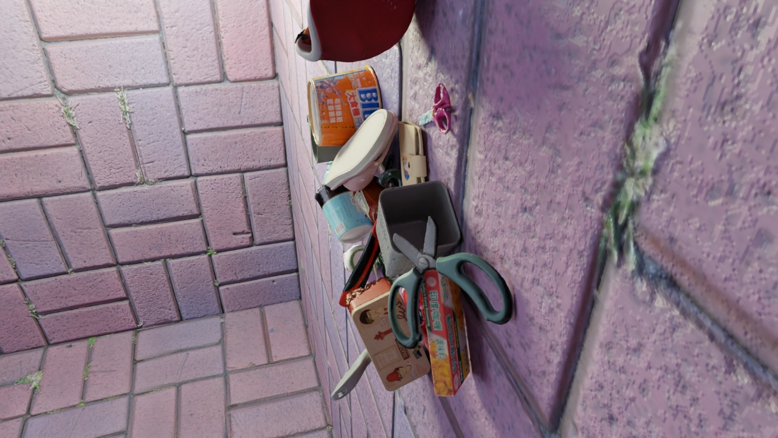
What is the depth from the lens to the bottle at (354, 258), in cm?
124.6
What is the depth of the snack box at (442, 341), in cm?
69.9
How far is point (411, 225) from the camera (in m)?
0.70
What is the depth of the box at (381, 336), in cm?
91.6
